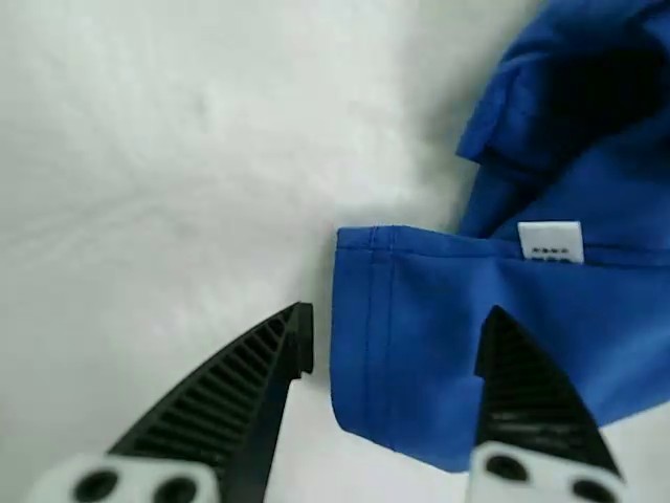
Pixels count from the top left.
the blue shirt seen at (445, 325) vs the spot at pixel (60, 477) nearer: spot at pixel (60, 477)
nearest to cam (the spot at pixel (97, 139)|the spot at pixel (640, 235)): spot at pixel (640, 235)
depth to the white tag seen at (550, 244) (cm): 12.5
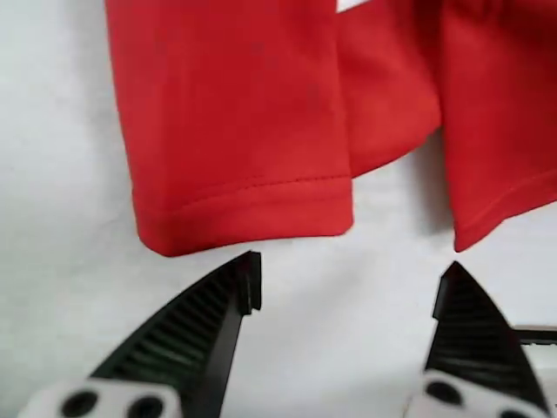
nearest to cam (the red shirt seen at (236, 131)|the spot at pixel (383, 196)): red shirt seen at (236, 131)
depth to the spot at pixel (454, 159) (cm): 14.8
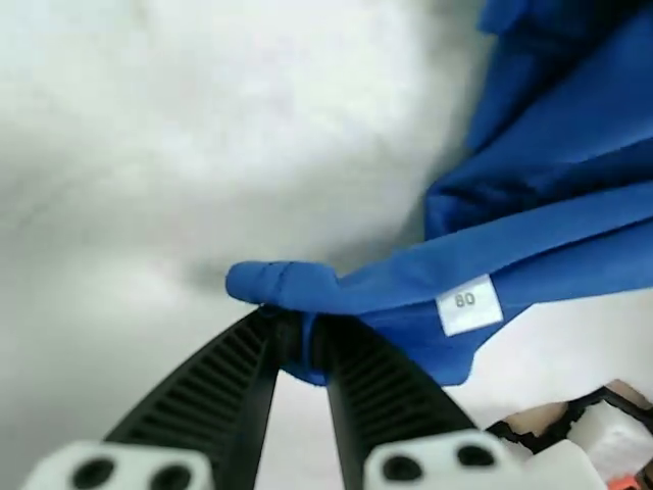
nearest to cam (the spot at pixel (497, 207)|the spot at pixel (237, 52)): spot at pixel (237, 52)
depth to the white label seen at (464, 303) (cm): 12.8
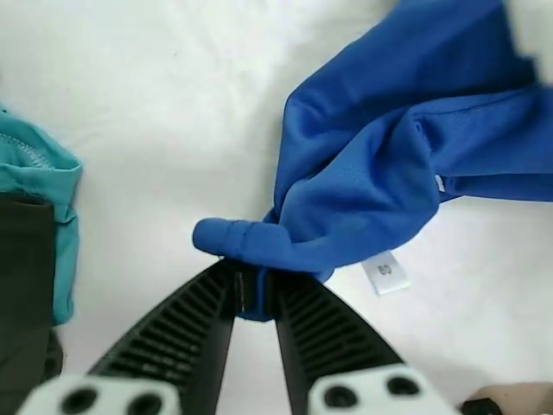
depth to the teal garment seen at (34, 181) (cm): 19.6
